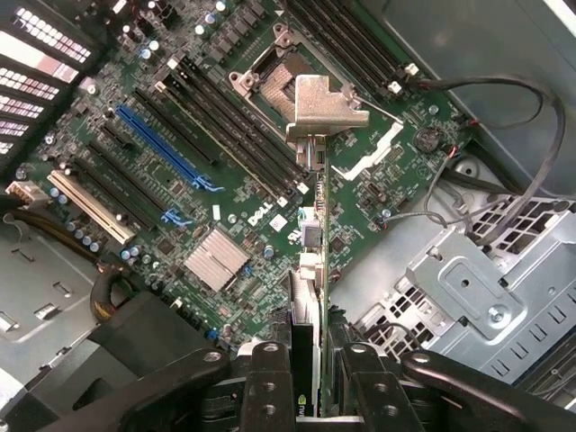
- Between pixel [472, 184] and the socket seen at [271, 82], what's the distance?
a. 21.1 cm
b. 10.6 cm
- a. 21.1 cm
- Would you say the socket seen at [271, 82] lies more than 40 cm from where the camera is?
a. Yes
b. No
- b. No
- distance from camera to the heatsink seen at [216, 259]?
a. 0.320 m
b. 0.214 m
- a. 0.320 m
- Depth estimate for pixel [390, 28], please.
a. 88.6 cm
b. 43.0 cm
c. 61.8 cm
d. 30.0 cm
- d. 30.0 cm
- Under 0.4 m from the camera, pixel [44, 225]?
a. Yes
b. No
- a. Yes
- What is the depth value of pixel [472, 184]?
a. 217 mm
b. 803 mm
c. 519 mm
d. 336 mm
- d. 336 mm
